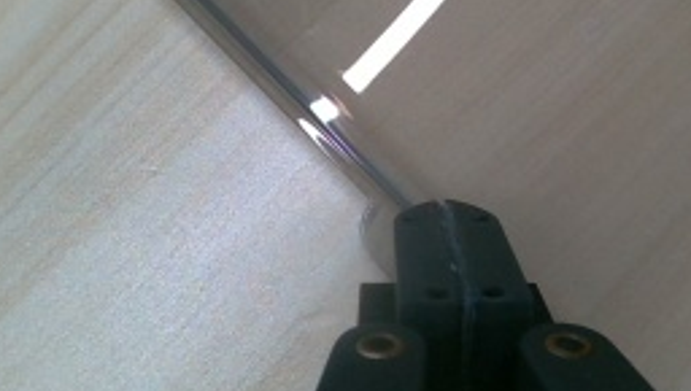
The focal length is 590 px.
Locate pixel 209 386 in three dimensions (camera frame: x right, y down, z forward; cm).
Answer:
(-2.7, 3.8, 11.6)

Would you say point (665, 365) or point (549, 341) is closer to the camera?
point (549, 341)

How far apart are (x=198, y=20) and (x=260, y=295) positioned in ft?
0.193

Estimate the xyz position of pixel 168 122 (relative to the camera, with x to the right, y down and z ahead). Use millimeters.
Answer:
(-36, -15, 123)

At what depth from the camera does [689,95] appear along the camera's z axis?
123mm

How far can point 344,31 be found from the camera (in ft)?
0.412

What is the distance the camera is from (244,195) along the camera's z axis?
121 millimetres

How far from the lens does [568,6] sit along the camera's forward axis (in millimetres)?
126

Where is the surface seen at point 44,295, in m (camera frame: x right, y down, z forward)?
(-0.059, 0.020, 0.119)

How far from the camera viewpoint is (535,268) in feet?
0.388

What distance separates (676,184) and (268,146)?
0.284 feet

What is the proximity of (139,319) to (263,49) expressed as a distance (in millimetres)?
60

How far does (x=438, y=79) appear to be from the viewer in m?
0.124

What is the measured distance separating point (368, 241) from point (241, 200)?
27 mm

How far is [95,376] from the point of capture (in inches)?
4.60

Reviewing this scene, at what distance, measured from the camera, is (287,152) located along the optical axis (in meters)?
0.122

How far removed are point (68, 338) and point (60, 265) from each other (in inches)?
0.57

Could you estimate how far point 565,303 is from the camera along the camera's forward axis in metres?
0.117

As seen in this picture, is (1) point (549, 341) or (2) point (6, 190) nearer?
(1) point (549, 341)

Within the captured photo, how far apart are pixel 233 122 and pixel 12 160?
45mm
